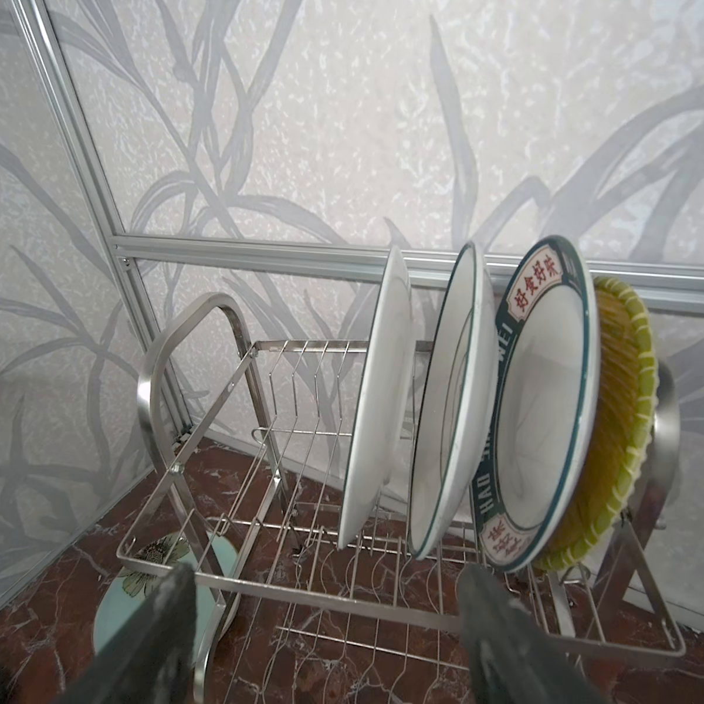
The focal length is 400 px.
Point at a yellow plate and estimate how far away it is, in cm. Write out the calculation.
Location: (628, 362)
Opposite edges: (579, 560), (636, 294)
Span in the image = sqrt((636 - 579)^2 + (560 - 294)^2) = 272 px
Actual span: about 13.1 cm
Distance from the camera = focal length * actual span / span in the image = 400 * 13.1 / 272 = 19.3 cm
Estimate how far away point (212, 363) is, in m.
0.775
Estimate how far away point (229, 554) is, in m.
0.588
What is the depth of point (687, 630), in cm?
45.7
